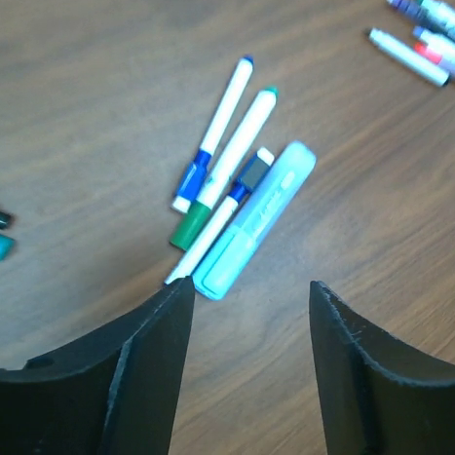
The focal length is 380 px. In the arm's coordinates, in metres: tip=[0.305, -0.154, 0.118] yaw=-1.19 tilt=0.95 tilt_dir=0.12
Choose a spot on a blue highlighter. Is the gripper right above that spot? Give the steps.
Blue highlighter: at (229, 255)
Where the gripper would land: (206, 273)
Offset right in the image: about 0.014 m
Offset up in the image: about 0.010 m
Image right, in the arm's axes = (cos(yaw), sin(yaw)) = (cos(-1.19), sin(-1.19)) = (0.372, -0.928)
Image up, in the arm's axes = (-sin(yaw), cos(yaw)) = (0.928, 0.372)
Move = offset right * image right + offset up * image up = 0.014 * (0.372, -0.928) + 0.010 * (0.928, 0.372) = (0.014, -0.009) m
New position = tip + move = (0.305, -0.154) + (0.014, -0.009) = (0.319, -0.163) m
Distance to move = sqrt(0.014^2 + (-0.009)^2) = 0.017 m
Lined up (within 0.02 m)? 0.017 < 0.02, so yes
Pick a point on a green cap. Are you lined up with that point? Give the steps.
Green cap: at (197, 216)
Where the gripper would land: (206, 273)
Offset right in the image: about -0.006 m
Offset up in the image: about 0.034 m
Image right, in the arm's axes = (cos(yaw), sin(yaw)) = (cos(-1.19), sin(-1.19)) = (0.372, -0.928)
Image up, in the arm's axes = (-sin(yaw), cos(yaw)) = (0.928, 0.372)
Move = offset right * image right + offset up * image up = -0.006 * (0.372, -0.928) + 0.034 * (0.928, 0.372) = (0.029, 0.018) m
New position = tip + move = (0.305, -0.154) + (0.029, 0.018) = (0.334, -0.136) m
Distance to move = sqrt(0.029^2 + 0.018^2) = 0.034 m
Lined up (within 0.02 m)? 0.034 >= 0.02, so no
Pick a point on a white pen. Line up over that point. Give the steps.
White pen: at (192, 181)
Where the gripper would land: (206, 273)
Offset right in the image: about -0.009 m
Offset up in the image: about 0.054 m
Image right, in the arm's axes = (cos(yaw), sin(yaw)) = (cos(-1.19), sin(-1.19)) = (0.372, -0.928)
Image up, in the arm's axes = (-sin(yaw), cos(yaw)) = (0.928, 0.372)
Move = offset right * image right + offset up * image up = -0.009 * (0.372, -0.928) + 0.054 * (0.928, 0.372) = (0.047, 0.028) m
New position = tip + move = (0.305, -0.154) + (0.047, 0.028) = (0.352, -0.126) m
Distance to move = sqrt(0.047^2 + 0.028^2) = 0.055 m
Lined up before moving (within 0.02 m)? 0.055 >= 0.02, so no
